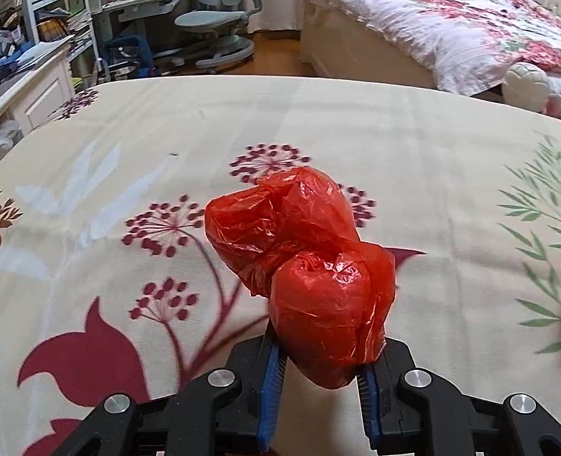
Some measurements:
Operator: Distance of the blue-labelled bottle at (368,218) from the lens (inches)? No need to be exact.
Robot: I'd need a view that shows the blue-labelled bottle, and this one doesn't.
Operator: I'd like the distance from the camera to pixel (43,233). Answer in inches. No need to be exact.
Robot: 8 in
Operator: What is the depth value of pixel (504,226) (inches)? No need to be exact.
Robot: 7 in
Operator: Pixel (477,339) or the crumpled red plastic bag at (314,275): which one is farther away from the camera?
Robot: pixel (477,339)
